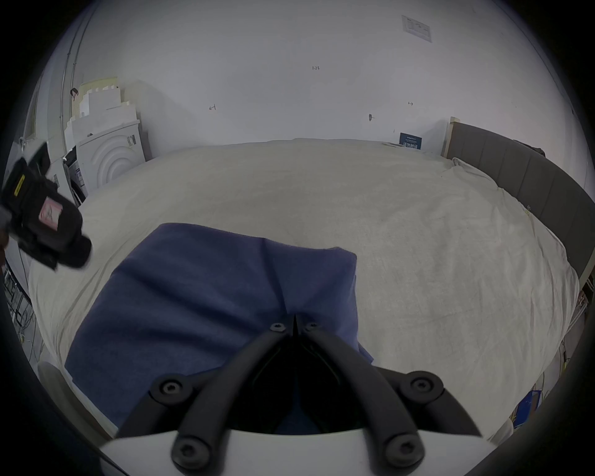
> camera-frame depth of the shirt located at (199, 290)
approximately 12.9cm
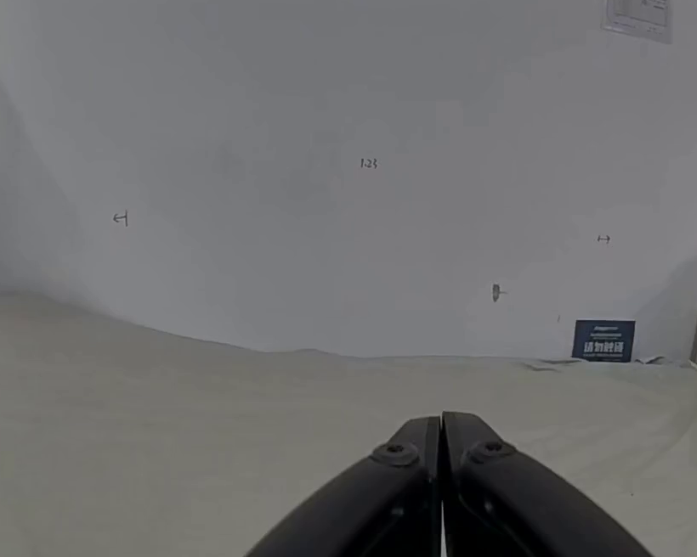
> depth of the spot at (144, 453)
approximately 63.5cm
